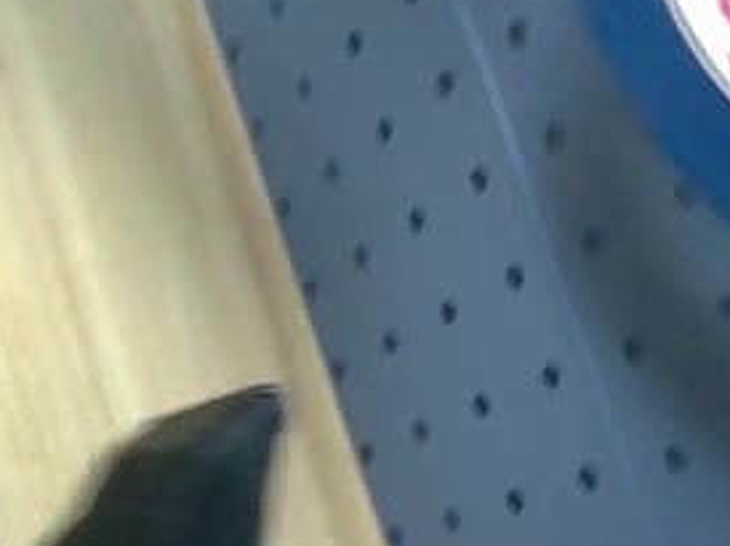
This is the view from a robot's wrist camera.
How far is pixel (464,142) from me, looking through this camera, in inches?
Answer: 9in
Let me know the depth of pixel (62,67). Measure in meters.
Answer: 0.29m
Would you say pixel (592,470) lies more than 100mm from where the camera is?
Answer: yep
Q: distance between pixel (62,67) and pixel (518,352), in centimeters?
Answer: 14cm
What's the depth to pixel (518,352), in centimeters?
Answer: 23cm
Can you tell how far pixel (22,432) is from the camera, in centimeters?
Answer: 24cm
